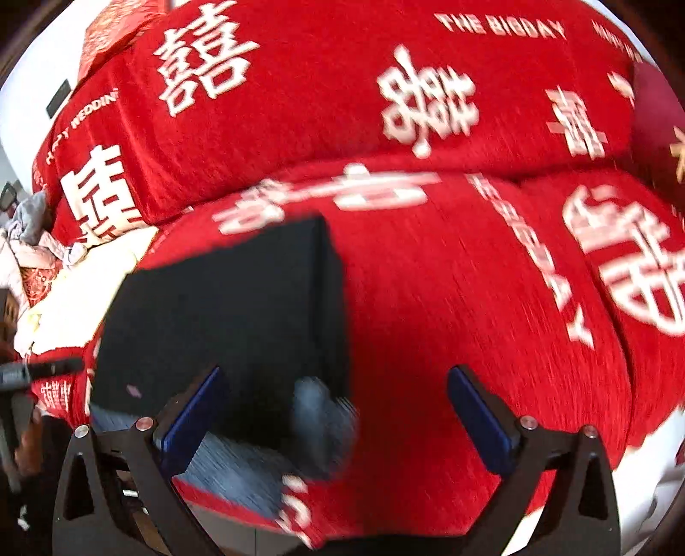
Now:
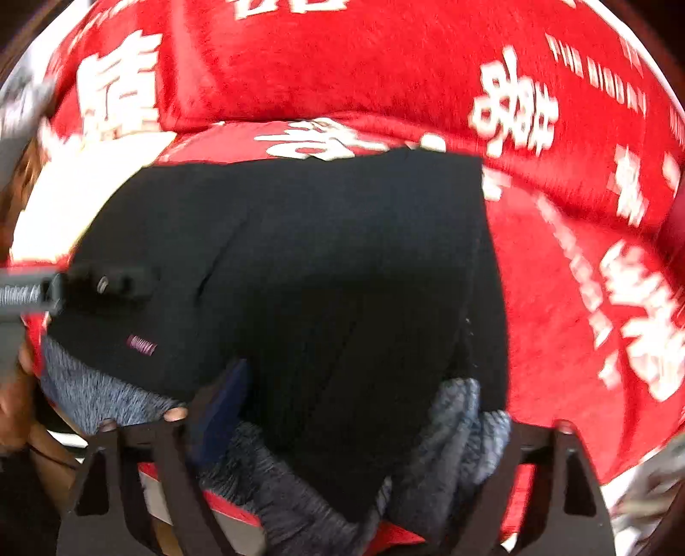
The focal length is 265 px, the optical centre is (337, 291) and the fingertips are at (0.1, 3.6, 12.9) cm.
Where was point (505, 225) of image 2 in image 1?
[432, 225]
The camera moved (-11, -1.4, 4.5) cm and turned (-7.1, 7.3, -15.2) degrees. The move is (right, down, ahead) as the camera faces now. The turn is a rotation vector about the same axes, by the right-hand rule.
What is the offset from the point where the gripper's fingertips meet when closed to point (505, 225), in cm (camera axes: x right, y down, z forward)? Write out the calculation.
In image 1: (432, 225)
Lens distortion: too large to triangulate
Estimated depth ≈ 23.6 cm
Right of the camera ≈ 18.0 cm
Down from the camera ≈ -7.1 cm
From the fingertips = (right, down, depth) - fingertips = (18.0, -7.1, 23.6) - (0.1, 3.6, 12.9) = (17.9, -10.7, 10.7) cm
Is that point where the fingertips would close? no
